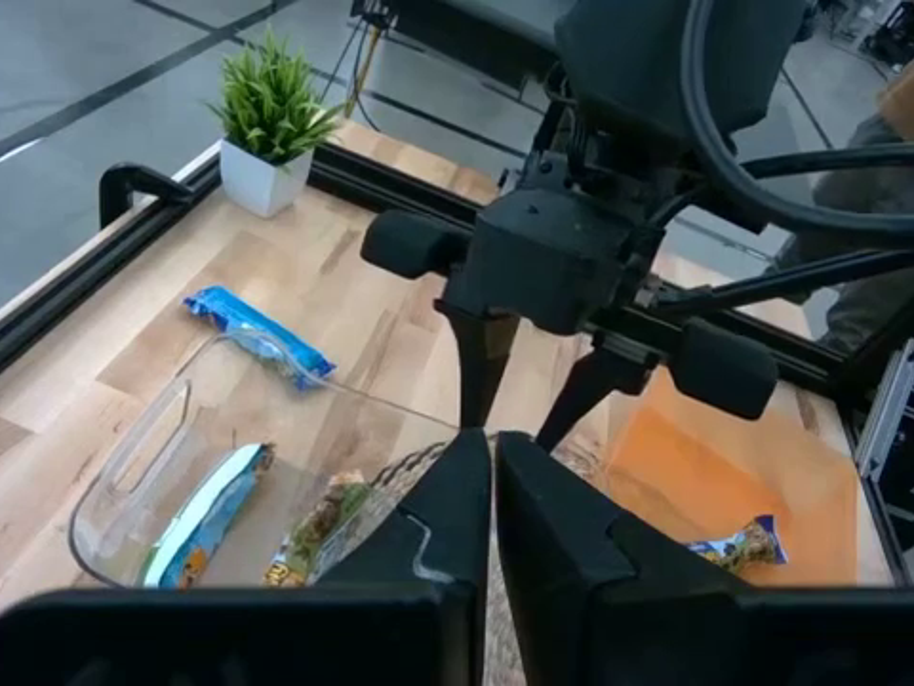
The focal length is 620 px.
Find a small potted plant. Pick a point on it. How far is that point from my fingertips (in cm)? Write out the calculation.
Where the fingertips would meet: at (492, 457), depth ≈ 11.0 cm
Small potted plant: at (275, 121), depth ≈ 55.1 cm
Forward = object depth − fingertip depth = 55.1 − 11.0 = 44.1 cm
Right of the fingertips ≈ -15.4 cm
Down from the fingertips ≈ -22.3 cm
Straight-line distance = √(forward² + right² + down²) = √(44.1² + (-15.4)² + (-22.3)²) = 51.8 cm
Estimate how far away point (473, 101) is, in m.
2.896
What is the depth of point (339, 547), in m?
0.396
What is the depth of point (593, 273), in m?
0.205
